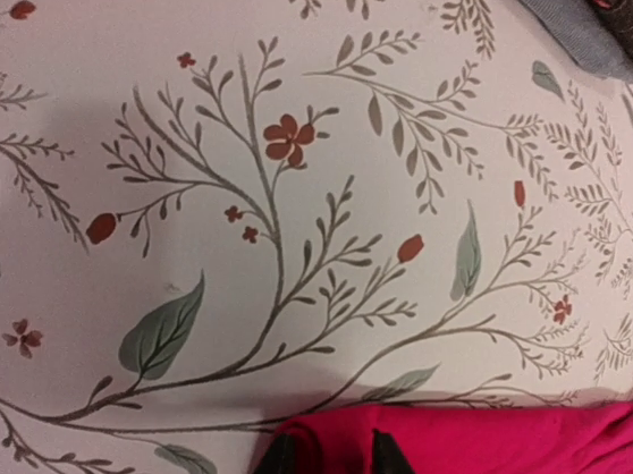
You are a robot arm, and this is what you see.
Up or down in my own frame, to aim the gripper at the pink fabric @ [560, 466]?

Down.

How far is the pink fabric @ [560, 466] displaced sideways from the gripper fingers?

Right 5 in.

